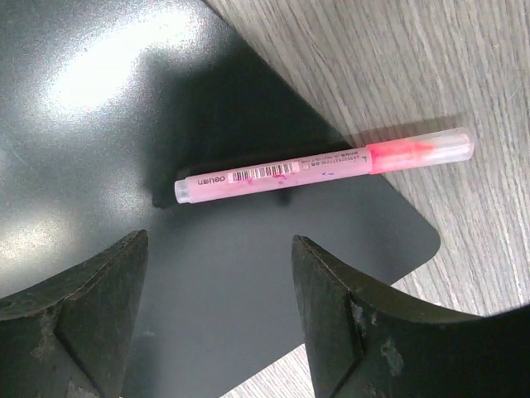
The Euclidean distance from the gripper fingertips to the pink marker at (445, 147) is 9.9 cm.
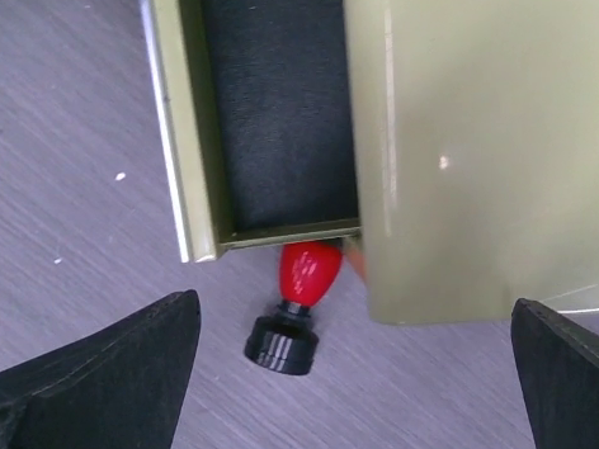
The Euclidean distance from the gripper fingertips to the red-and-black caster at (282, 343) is 16.2 cm.
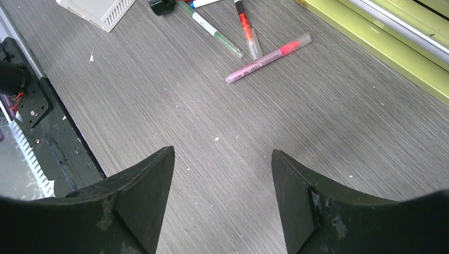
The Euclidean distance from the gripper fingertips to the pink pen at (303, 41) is 20.9 cm.
